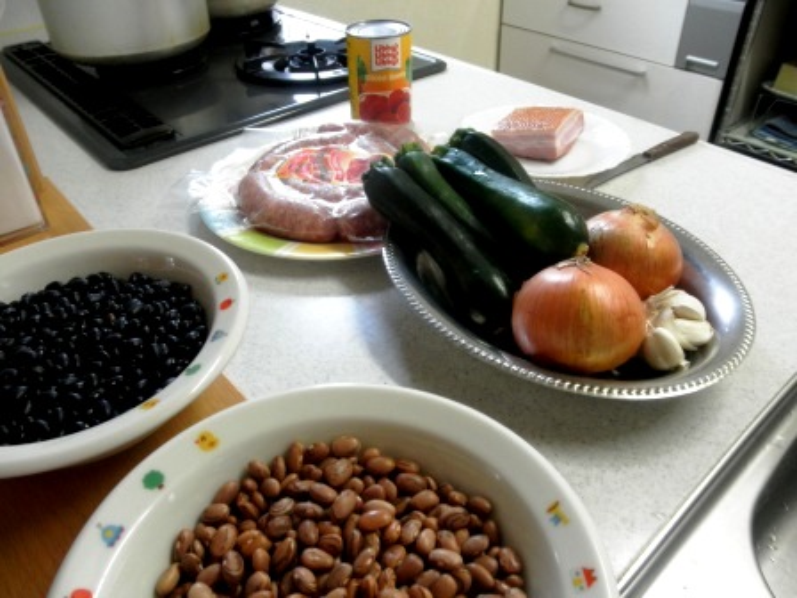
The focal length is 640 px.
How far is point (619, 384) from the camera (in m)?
0.525
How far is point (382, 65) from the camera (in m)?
0.775
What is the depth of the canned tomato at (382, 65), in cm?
81.3
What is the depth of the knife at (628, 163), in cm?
70.9
